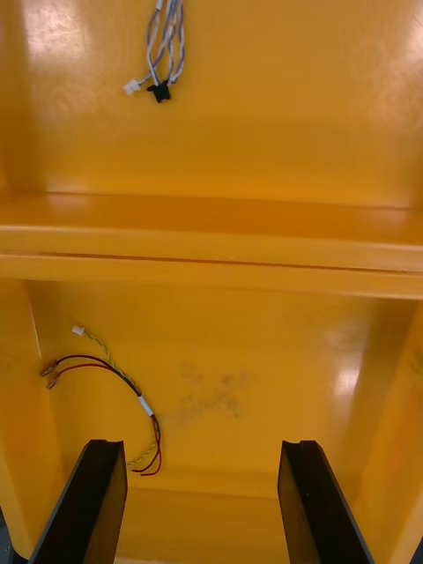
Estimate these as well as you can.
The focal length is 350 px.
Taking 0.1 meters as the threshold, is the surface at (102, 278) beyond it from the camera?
yes
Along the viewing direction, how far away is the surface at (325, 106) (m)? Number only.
0.208
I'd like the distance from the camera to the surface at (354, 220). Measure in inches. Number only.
8.2
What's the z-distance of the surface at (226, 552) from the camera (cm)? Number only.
31.7
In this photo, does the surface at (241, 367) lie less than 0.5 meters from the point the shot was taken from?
yes
